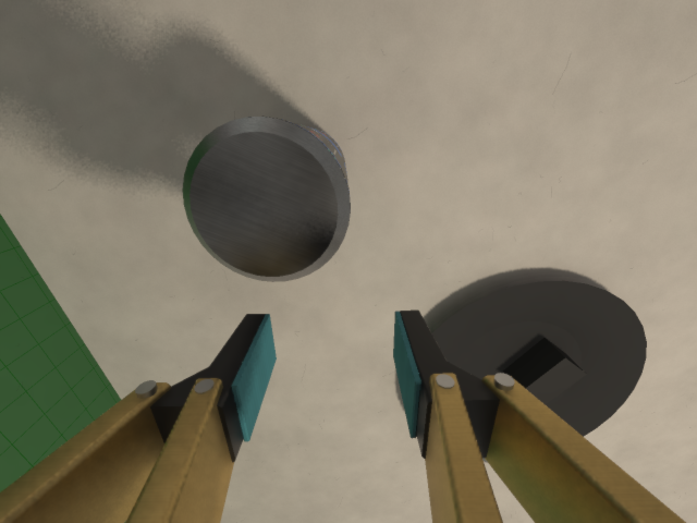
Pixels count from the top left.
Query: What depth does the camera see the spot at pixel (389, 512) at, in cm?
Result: 39.1
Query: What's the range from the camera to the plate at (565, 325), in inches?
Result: 10.5
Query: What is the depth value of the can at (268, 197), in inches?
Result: 3.4
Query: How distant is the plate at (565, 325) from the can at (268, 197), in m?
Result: 0.297
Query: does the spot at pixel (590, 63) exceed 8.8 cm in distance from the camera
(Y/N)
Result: Y
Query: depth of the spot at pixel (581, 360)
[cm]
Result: 28.6
